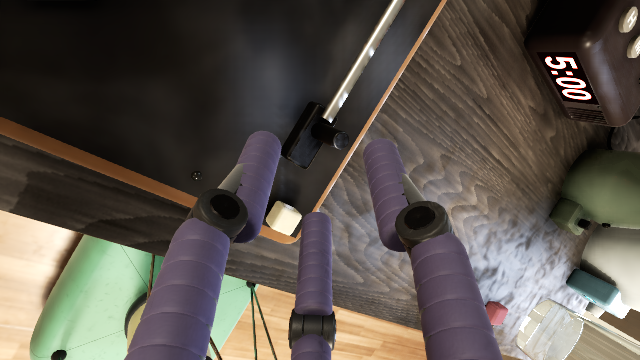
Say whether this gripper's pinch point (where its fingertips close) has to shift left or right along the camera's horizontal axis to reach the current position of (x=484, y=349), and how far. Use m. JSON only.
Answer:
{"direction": "right", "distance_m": 0.030}

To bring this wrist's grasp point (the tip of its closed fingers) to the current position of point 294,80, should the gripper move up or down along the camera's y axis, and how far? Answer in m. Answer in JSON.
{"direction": "up", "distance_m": 0.056}

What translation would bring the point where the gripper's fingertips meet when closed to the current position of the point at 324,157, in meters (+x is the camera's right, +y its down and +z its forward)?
(0.003, -0.018, 0.060)

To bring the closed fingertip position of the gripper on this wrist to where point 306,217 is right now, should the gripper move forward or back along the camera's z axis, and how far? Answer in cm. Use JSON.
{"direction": "forward", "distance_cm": 2.0}

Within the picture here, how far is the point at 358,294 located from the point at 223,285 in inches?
24.68

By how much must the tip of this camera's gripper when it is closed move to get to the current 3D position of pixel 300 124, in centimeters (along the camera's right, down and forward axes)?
(-0.9, -3.1, 2.3)

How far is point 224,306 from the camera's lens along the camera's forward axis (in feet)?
2.91

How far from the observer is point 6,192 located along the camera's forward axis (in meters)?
0.18

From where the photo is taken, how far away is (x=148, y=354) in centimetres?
5.5

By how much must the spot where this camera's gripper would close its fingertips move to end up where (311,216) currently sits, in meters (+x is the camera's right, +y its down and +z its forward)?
(-0.004, 0.011, 0.019)

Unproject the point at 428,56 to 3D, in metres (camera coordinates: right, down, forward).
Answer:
(0.092, -0.104, 0.277)

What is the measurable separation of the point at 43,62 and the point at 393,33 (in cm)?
16.1

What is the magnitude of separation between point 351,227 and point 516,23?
0.819 ft

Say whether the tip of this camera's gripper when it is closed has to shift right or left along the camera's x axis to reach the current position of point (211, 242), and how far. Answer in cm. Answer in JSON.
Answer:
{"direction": "left", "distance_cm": 2.5}

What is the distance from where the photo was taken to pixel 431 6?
0.623 feet

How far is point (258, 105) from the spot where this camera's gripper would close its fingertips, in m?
0.06

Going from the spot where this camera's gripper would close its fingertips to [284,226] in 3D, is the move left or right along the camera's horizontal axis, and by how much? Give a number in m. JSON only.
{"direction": "left", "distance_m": 0.019}

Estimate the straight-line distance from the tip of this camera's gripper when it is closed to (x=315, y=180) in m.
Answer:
0.06

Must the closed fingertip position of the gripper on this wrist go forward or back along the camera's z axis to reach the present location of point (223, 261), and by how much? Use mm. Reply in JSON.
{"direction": "back", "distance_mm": 52}

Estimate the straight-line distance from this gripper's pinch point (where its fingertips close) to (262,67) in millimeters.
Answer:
71
